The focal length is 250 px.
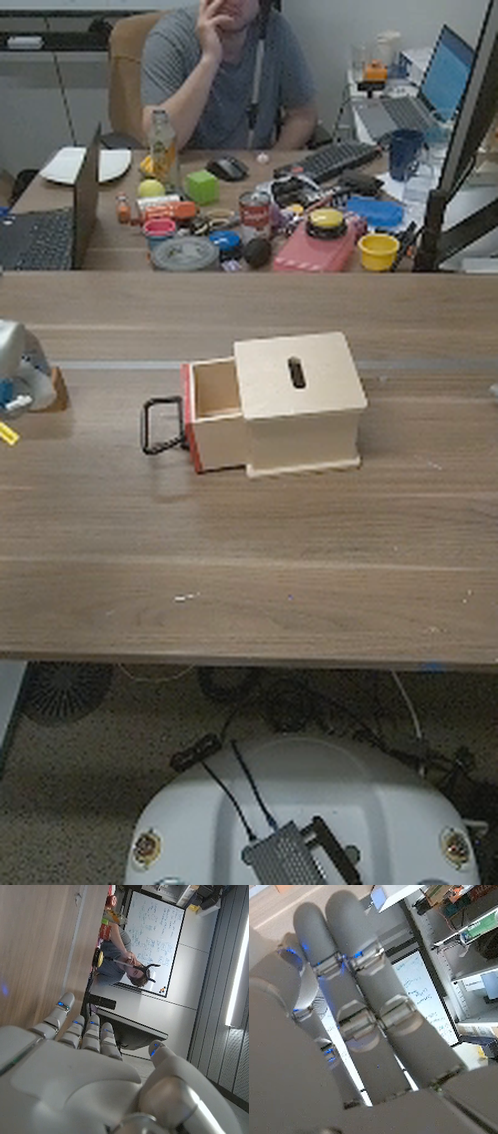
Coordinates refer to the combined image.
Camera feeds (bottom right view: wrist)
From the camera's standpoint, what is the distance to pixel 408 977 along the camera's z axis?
225.2 cm

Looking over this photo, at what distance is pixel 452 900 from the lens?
80.41 inches

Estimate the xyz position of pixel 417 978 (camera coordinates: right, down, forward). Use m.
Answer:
(0.315, -0.215, 2.270)

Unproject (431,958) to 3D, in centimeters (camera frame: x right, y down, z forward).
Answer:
(40.8, -35.5, 230.3)

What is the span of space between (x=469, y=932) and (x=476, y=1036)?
82.2 centimetres

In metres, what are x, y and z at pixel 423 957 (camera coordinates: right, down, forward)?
(0.350, -0.365, 2.287)

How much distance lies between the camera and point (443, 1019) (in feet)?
7.579

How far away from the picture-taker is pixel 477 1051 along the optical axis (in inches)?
105.10

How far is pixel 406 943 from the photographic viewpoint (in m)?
2.312

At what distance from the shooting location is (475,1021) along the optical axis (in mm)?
2285

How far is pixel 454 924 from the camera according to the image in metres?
2.336

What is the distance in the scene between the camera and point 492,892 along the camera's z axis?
2.244 metres

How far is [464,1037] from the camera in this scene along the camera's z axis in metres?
2.420
